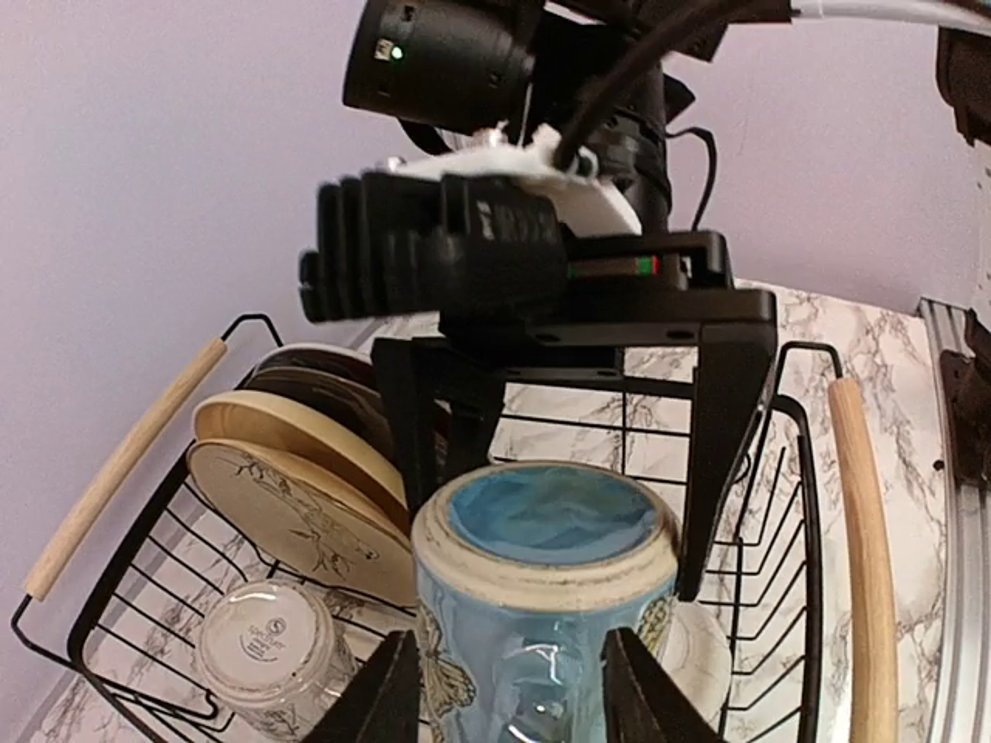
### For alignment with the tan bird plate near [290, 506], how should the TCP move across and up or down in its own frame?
The sideways and vertical offset from the gripper's axis to the tan bird plate near [290, 506] is 15.6 cm left and 13.6 cm down.

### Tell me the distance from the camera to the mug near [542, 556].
The mug near [542, 556] appears at a camera distance of 12.9 cm.

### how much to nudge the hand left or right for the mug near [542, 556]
The horizontal offset in the image from the tool tip to the mug near [542, 556] is 0.8 cm right.

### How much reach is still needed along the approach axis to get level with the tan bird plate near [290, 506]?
For the fingertips to be even with the tan bird plate near [290, 506], the arm must advance 21.7 cm.

